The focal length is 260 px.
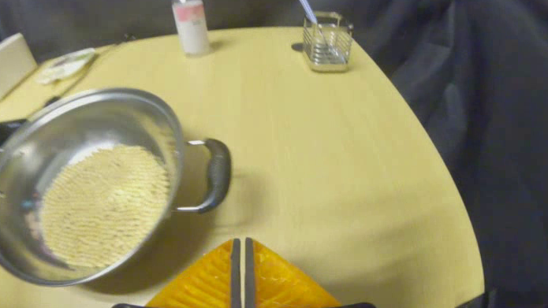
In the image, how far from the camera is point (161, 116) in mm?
242

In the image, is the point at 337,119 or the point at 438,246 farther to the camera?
the point at 337,119

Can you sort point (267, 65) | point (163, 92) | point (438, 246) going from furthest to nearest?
point (267, 65), point (163, 92), point (438, 246)

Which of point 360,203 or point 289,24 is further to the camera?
point 289,24

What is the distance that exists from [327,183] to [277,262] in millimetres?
170

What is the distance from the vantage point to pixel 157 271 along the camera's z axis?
0.195 m

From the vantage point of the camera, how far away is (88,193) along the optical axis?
0.240 meters

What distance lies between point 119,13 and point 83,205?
0.621 metres

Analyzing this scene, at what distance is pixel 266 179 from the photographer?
0.278 meters

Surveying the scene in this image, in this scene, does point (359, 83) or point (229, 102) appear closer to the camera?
point (229, 102)

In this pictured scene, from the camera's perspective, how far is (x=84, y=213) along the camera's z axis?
0.724 feet

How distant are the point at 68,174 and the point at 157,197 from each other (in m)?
0.151

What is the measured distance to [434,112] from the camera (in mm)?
774

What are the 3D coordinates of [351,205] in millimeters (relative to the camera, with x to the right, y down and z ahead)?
(82, 61, 255)

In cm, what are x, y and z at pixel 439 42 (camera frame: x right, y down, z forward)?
(53.3, -37.5, 59.3)

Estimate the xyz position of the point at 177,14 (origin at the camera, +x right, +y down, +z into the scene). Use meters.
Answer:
(-0.181, -0.311, 0.404)

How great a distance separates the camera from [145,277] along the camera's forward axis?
18.9cm

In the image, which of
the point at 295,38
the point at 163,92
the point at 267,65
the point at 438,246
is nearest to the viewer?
the point at 438,246

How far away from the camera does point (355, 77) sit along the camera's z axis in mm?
429

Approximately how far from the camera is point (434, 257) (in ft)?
0.670

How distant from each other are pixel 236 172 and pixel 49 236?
247 millimetres

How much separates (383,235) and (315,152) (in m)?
0.138

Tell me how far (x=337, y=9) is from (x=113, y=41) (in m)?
0.656
